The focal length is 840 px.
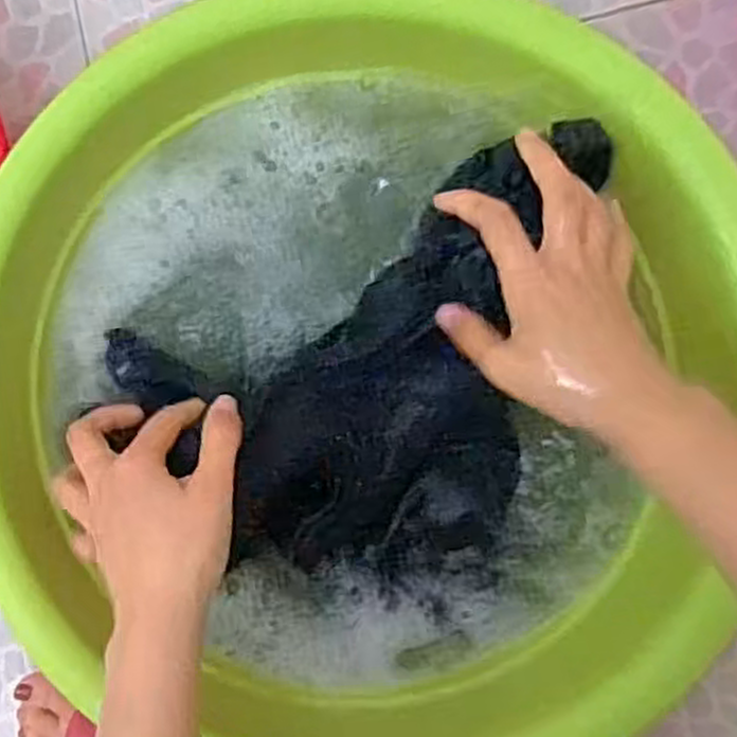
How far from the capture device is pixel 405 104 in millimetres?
569

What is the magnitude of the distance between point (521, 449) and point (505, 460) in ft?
0.040

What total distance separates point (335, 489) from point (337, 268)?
0.149 m

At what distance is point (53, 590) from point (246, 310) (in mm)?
223

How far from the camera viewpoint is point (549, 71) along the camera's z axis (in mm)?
521

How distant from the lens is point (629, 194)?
550 mm

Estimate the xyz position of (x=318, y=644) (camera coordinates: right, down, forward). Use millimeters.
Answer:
(-39, 183, 567)

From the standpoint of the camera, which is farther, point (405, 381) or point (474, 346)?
point (405, 381)

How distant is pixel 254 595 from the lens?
1.855 feet

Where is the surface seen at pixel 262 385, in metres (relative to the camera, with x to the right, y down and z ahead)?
(-0.076, 0.012, 0.569)

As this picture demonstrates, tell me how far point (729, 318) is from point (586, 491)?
0.133 meters

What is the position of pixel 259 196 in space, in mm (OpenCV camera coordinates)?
(-77, -117, 563)

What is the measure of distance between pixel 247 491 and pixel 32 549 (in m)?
0.148

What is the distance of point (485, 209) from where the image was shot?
1.553 feet

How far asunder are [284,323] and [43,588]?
235 millimetres

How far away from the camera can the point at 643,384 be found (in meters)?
0.436

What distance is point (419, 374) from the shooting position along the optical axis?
0.578 meters

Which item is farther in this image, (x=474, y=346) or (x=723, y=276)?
(x=723, y=276)

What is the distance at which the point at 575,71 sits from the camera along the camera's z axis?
1.704 ft

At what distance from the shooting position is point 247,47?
514 mm
